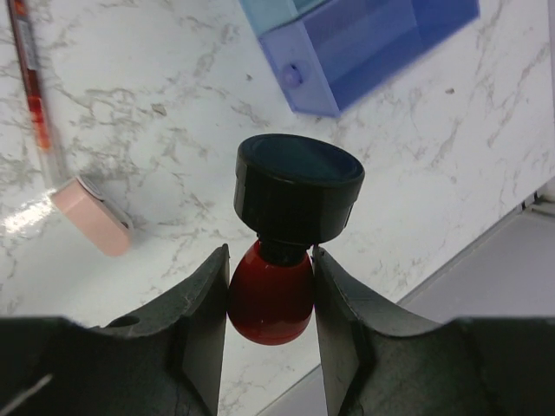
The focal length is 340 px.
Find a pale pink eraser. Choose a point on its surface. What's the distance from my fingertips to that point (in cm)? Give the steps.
Where the fingertips would meet: at (271, 256), depth ≈ 14.9 cm
Pale pink eraser: at (83, 210), depth ≈ 24.3 cm
Ahead = object depth - fingertip depth = 24.3 - 14.9 = 9.4 cm
Right of the fingertips ≈ -13.7 cm
Down from the fingertips ≈ -2.0 cm
Total distance = √(ahead² + right² + down²) = √(9.4² + (-13.7)² + (-2.0)²) = 16.7 cm
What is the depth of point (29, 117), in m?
0.24
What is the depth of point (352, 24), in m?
0.32
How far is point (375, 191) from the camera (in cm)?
39.0
